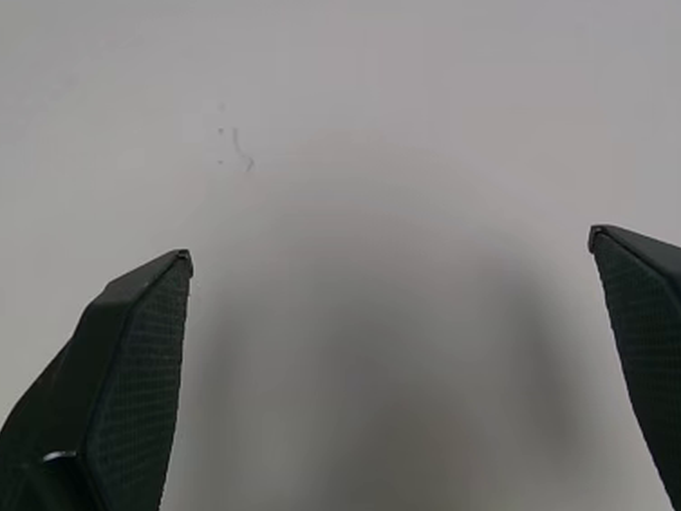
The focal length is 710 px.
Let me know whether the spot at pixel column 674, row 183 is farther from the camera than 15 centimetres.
Yes
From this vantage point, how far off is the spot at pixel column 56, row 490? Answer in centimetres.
Around 8.1 centimetres
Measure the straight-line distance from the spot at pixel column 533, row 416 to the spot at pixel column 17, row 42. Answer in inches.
Around 9.7 inches
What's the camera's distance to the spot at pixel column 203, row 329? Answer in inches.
Around 7.9 inches
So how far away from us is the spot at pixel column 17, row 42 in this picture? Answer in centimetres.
Around 28.6 centimetres
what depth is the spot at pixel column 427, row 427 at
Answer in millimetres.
Around 179 millimetres
